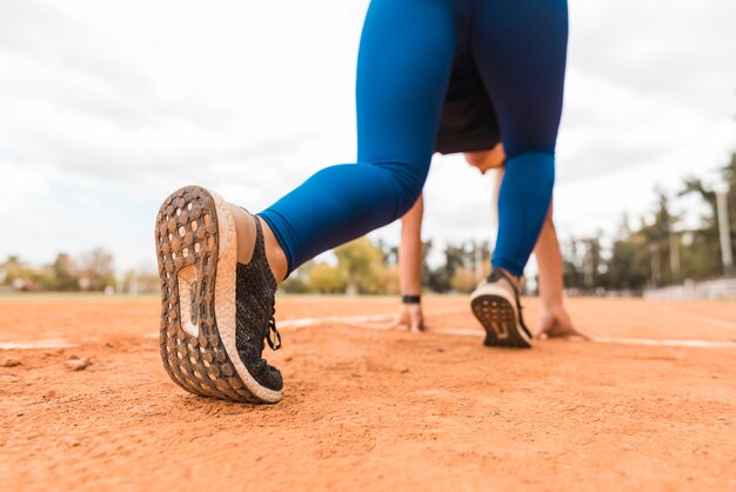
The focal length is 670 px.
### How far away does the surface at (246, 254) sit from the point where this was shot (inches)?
29.9 in

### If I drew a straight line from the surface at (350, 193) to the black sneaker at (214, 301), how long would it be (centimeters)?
23.3 cm

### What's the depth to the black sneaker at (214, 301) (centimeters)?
72.7 cm

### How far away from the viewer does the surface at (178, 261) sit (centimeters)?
73.9 cm

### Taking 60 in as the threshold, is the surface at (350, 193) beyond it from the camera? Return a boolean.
false

